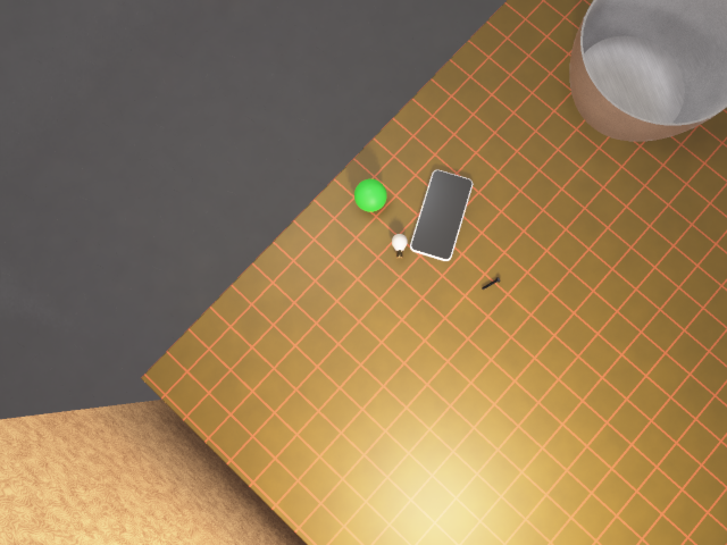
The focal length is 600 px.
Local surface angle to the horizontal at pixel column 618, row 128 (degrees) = 79
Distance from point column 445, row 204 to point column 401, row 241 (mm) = 101
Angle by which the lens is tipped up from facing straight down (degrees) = 10
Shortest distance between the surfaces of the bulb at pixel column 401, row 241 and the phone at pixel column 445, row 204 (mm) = 7
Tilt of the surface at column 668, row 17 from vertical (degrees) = 16
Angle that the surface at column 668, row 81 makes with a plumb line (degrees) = 90
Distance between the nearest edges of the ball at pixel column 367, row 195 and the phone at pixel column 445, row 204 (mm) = 61
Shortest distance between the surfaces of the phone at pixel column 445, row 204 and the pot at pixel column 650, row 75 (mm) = 209
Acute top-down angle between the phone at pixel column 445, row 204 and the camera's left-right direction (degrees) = 73
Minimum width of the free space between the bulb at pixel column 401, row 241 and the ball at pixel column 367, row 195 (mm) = 50
